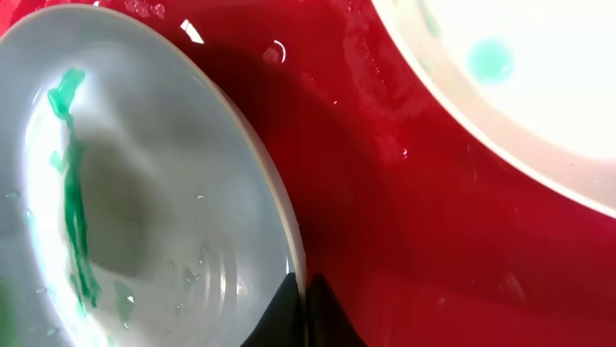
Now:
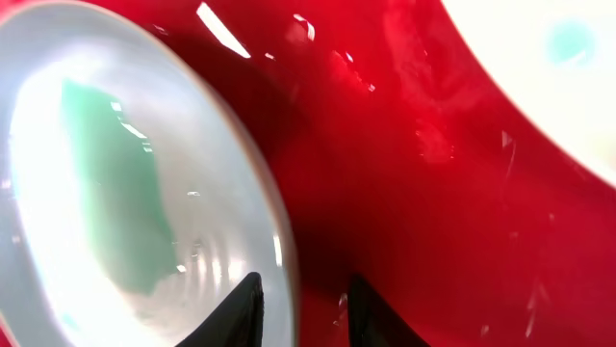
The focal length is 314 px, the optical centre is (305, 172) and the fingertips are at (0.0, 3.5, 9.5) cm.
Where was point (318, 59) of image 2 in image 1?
[290, 77]
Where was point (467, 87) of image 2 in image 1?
[412, 98]
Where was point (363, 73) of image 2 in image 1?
[328, 90]
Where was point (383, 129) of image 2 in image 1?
[347, 136]
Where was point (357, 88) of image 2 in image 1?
[325, 102]
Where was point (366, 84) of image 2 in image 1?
[331, 99]
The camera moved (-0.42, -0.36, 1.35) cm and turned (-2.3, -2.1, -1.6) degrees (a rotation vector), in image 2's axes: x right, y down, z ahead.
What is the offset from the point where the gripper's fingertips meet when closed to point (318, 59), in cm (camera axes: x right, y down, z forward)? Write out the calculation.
Same point in image 1: (290, 77)
Lens distortion: small
Without the rotation = (290, 77) rotated by (2.3, 2.1, 1.6) degrees = (304, 63)
Disparity in x = 304 − 318 = -14 px
Pixels from centre = 304 − 305 = -1 px
Depth = (focal length × move right − pixels from centre × move ahead) ÷ disparity = (314 × (-0.42) − (-1) × 1.35) ÷ (-14) = (-131.88 − (-1.35)) ÷ (-14) = -130.53 ÷ (-14) = 9.3 cm
Right of the camera = (x − centre x) × depth ÷ focal length = (318 − 305) × 9.3 ÷ 314 = 0.4 cm
Down from the camera = (y − centre y) × depth ÷ focal length = (59 − 172) × 9.3 ÷ 314 = -3.3 cm
Offset = (right, down, depth) − fingertips = (0.4, -3.3, 9.3) − (0.0, 3.5, 9.5) = (0.4, -6.8, -0.2) cm
Between the fingers? no
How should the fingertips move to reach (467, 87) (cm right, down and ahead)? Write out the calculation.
Same point in image 1: (412, 98)
Lens distortion: small
Without the rotation = (412, 98) rotated by (2.3, 2.1, 1.6) degrees = (428, 87)
Disparity in x = 428 − 467 = -39 px
Pixels from centre = 428 − 305 = 123 px
Depth = (focal length × move right − pixels from centre × move ahead) ÷ disparity = (314 × (-0.42) − 123 × 1.35) ÷ (-39) = (-131.88 − 166.05) ÷ (-39) = -297.93 ÷ (-39) = 7.6 cm
Right of the camera = (x − centre x) × depth ÷ focal length = (467 − 305) × 7.6 ÷ 314 = 3.9 cm
Down from the camera = (y − centre y) × depth ÷ focal length = (87 − 172) × 7.6 ÷ 314 = -2.1 cm
Offset = (right, down, depth) − fingertips = (3.9, -2.1, 7.6) − (0.0, 3.5, 9.5) = (3.9, -5.6, -1.9) cm
Between the fingers? no
